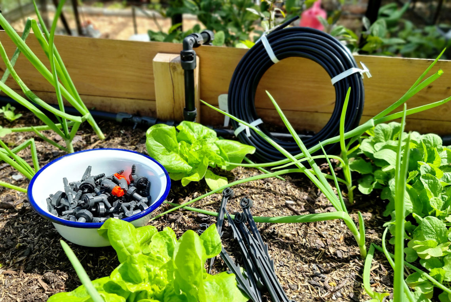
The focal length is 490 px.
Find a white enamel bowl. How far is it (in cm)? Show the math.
Pixel: (99, 166)
Opposite edges: (30, 201), (167, 173)
Size in pixels = √((167 - 30)² + (201 - 173)²) = 140 px
Actual size ≈ 22.9 cm
Distance from the camera = focal length · actual size / size in pixels = 490 · 22.9 / 140 = 80.2 cm
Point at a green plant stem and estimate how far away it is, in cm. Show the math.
Pixel: (375, 119)
Opposite edges: (232, 164), (442, 72)
Size in pixels = √((442 - 232)² + (164 - 72)²) = 229 px
Actual size ≈ 36.7 cm
Distance from the camera = focal length · actual size / size in pixels = 490 · 36.7 / 229 = 78.5 cm
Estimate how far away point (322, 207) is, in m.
0.88
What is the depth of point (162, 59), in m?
0.99
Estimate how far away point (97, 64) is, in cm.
103.2
